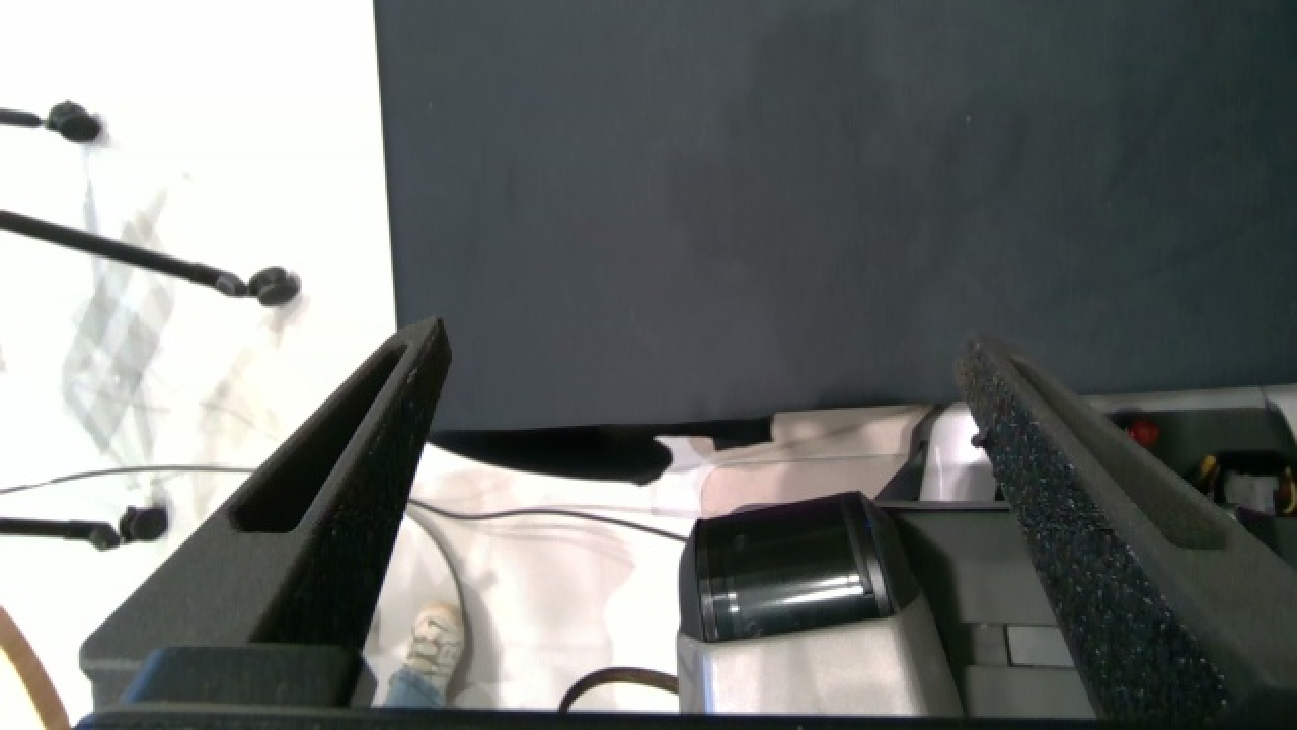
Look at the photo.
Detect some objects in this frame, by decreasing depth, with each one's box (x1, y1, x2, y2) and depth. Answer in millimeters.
1. beige sneaker: [405, 602, 464, 696]; 1240 mm
2. silver and black device: [677, 493, 963, 716]; 228 mm

